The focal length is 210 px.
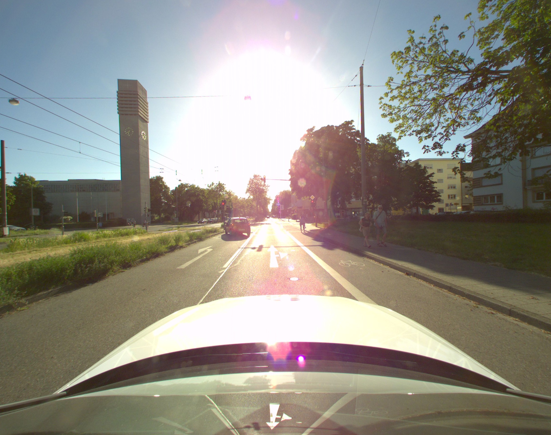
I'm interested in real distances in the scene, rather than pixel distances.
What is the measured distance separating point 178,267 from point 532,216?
26.2m

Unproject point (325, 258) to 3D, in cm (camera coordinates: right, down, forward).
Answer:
(182, 146, 748)

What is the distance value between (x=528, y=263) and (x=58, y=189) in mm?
101584

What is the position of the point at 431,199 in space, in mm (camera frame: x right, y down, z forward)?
(24159, -2815, 31533)

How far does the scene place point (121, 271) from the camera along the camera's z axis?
19.9 feet

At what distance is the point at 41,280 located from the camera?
4485 millimetres

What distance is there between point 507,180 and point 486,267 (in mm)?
41308

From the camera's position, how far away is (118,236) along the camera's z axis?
17.2 m

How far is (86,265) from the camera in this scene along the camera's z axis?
17.4 feet

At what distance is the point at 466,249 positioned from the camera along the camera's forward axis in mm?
6643

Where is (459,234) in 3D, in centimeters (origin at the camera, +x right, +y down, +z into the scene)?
(1007, 93, 1111)

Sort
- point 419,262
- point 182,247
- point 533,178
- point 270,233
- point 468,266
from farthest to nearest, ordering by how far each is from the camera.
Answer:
point 270,233 > point 182,247 > point 533,178 > point 419,262 > point 468,266

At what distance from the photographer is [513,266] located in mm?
4857

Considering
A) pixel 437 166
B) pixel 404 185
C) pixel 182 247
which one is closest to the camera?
pixel 182 247

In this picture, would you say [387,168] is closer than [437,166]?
Yes

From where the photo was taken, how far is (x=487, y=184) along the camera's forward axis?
34.4m

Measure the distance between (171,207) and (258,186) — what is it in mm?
36551

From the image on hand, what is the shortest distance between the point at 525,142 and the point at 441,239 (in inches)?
207

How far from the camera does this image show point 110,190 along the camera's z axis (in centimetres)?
7076

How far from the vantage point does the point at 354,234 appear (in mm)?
13849

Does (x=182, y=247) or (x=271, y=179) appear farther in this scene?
(x=271, y=179)

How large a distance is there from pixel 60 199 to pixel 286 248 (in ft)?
306

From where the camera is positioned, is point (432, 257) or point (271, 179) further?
point (271, 179)
